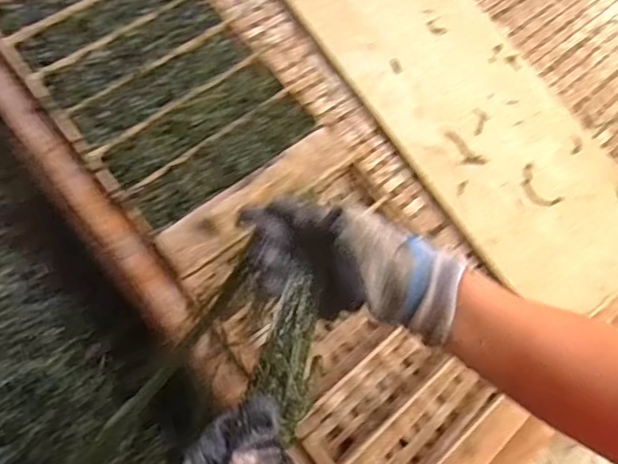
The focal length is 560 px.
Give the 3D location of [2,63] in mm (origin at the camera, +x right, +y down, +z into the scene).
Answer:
(-345, -193, 678)

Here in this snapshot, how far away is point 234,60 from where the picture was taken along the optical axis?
0.685 meters

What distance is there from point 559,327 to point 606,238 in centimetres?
35.3

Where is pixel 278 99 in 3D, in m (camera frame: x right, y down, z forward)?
(-0.034, -0.157, 0.665)

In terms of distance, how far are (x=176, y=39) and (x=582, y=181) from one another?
1.749 ft

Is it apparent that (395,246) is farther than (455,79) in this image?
No

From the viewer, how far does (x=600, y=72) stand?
2.457ft

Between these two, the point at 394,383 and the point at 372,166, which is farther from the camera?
the point at 372,166

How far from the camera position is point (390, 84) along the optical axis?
70.1cm

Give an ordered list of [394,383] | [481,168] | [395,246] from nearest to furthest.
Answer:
1. [395,246]
2. [394,383]
3. [481,168]

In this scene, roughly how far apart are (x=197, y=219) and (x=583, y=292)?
0.445 metres

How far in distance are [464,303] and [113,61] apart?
50.2 centimetres

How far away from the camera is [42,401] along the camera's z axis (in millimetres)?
581

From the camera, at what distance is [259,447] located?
0.373m

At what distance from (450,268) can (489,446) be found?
0.283 metres

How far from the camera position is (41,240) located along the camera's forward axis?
0.743 m

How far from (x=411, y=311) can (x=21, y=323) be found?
1.472ft

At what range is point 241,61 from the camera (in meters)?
0.683

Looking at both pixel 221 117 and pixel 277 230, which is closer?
pixel 277 230

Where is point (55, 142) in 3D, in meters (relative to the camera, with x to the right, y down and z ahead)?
(-0.274, -0.100, 0.652)

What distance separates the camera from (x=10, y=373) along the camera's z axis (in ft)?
1.898

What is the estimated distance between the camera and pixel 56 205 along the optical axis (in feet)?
2.143

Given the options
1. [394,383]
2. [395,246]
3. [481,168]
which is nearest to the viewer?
[395,246]
